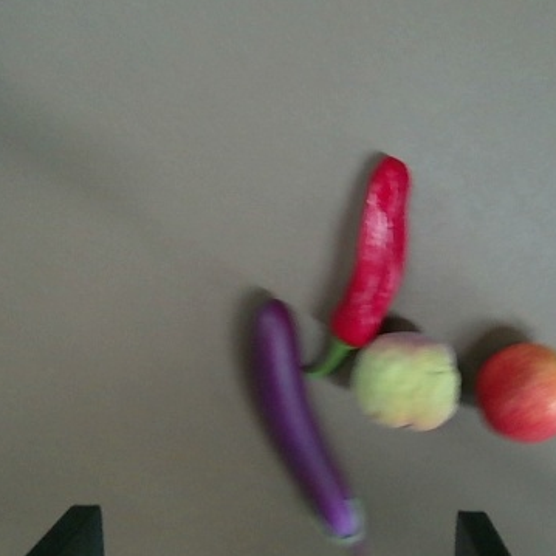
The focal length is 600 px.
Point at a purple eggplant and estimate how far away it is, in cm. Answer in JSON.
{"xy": [279, 384], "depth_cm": 42.5}
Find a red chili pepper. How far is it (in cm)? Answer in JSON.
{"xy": [377, 279], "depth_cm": 41.6}
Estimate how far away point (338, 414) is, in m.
0.49
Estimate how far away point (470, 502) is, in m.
0.54
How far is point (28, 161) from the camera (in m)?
0.39
